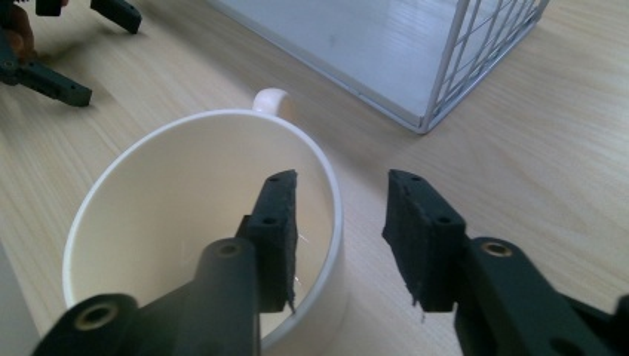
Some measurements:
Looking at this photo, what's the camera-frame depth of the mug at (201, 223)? Looks like 15.1 centimeters.
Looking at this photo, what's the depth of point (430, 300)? Looks like 7.9 centimeters.
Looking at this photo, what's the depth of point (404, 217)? Looks like 8.9 centimeters.
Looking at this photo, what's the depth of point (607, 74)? Looks like 22.8 centimeters.
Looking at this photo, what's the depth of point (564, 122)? Looks like 21.0 centimeters.
